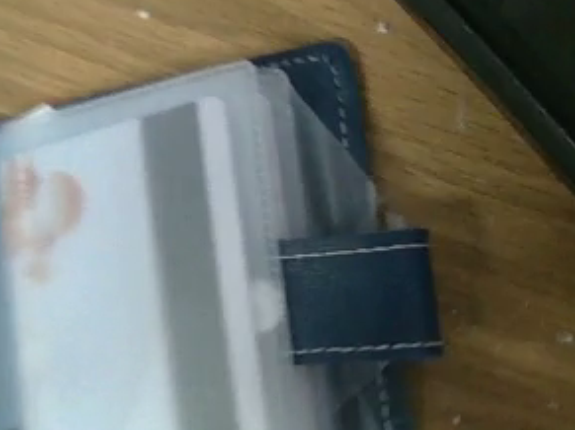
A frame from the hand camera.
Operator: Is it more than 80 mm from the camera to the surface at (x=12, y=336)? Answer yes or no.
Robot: Yes.
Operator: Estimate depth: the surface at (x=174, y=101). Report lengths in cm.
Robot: 14.4 cm.
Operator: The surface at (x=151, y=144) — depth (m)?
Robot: 0.145 m.
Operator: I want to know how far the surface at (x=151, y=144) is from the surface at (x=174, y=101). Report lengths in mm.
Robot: 9 mm.
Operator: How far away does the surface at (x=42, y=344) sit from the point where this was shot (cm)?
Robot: 14.9 cm.
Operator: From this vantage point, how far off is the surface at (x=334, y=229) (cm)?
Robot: 14.3 cm.
